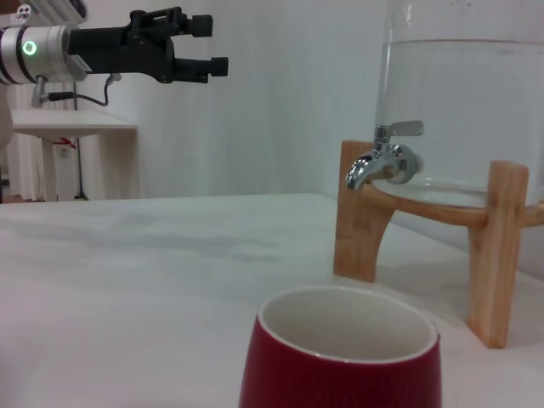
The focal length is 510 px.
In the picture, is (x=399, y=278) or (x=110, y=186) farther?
(x=110, y=186)

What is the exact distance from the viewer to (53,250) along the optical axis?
1.857 feet

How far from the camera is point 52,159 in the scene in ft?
7.85

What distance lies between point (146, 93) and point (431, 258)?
67.09 inches

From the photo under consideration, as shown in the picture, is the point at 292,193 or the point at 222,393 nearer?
the point at 222,393

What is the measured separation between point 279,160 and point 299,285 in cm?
63.4

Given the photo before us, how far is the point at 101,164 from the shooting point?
10.356ft

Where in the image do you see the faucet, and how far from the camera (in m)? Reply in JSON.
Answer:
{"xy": [382, 159], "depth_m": 0.425}

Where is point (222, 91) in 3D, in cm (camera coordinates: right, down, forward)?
(-14.8, -30.8, 137.8)

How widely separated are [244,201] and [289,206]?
0.08 metres

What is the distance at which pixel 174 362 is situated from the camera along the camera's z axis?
1.171 feet

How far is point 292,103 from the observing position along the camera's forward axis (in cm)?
105.7

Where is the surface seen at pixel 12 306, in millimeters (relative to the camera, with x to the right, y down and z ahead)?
(-217, 82, 425)

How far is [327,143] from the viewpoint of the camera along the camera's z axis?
95.7 cm

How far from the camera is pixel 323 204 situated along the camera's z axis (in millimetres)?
911

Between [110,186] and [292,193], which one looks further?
[110,186]

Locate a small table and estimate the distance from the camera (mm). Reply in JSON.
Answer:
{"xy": [69, 122], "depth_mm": 2263}

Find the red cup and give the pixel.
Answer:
[340,383]

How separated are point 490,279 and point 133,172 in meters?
2.19

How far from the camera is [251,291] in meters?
0.49
